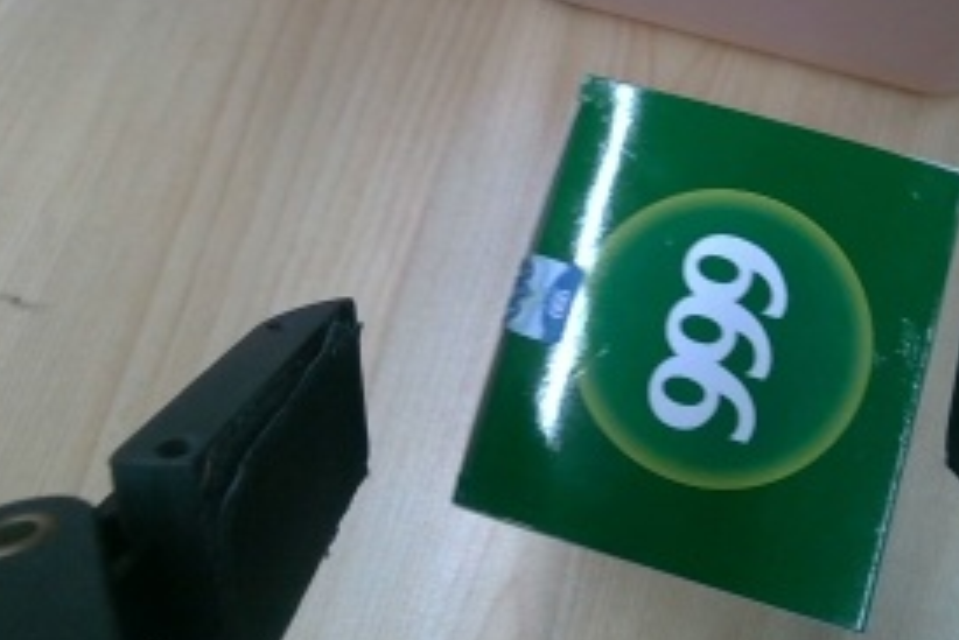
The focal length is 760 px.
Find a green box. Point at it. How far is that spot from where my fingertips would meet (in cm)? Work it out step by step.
Where the fingertips would meet: at (642, 348), depth ≈ 11.4 cm
Green box: at (694, 428), depth ≈ 13.3 cm
Forward = object depth - fingertip depth = 13.3 - 11.4 = 1.9 cm
Right of the fingertips ≈ 1.1 cm
Down from the fingertips ≈ 1.5 cm
Total distance = sqrt(forward^2 + right^2 + down^2) = sqrt(1.9^2 + 1.1^2 + 1.5^2) = 2.7 cm
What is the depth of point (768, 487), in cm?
13.1
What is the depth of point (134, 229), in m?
0.230
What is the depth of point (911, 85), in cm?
21.3
